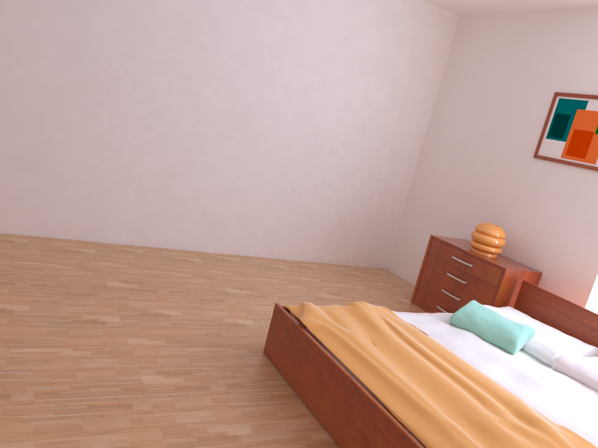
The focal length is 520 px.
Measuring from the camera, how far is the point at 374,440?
201 centimetres

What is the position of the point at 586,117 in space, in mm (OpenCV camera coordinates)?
(2081, -771, 3747)

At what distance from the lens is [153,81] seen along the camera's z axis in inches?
152

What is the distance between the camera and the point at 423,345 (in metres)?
2.64

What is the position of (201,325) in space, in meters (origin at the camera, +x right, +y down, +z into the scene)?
(-0.57, 0.59, 3.03)

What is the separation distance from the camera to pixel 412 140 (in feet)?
16.9

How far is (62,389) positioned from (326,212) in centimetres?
315

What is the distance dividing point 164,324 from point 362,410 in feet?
4.37

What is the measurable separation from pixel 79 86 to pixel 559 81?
11.7 ft

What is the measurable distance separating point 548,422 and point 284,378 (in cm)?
122

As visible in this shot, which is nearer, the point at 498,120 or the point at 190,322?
the point at 190,322

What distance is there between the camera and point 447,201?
4824 millimetres

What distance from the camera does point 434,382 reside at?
2248 mm

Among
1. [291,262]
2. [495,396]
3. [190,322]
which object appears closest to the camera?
[495,396]

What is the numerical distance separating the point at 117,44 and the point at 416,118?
2.82 m

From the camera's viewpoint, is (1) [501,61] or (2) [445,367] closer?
(2) [445,367]

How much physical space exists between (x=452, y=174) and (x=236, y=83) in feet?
7.02

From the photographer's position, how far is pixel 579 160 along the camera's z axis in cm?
376

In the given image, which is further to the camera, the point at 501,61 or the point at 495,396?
the point at 501,61

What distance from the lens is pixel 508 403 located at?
2.20m

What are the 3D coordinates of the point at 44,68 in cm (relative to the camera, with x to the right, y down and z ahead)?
(-173, -106, 353)

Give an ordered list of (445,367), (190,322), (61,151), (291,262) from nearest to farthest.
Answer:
1. (445,367)
2. (190,322)
3. (61,151)
4. (291,262)

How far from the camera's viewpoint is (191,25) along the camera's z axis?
12.7 feet
